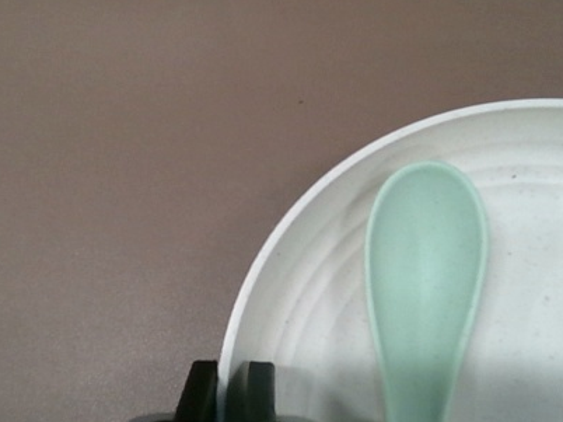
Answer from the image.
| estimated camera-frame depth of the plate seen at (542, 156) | 182 mm |
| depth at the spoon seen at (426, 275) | 177 mm |
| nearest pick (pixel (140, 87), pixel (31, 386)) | pixel (31, 386) |
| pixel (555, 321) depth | 173 mm |
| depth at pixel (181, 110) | 219 mm |
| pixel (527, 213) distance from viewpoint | 183 mm |
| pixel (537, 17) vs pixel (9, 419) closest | pixel (9, 419) |
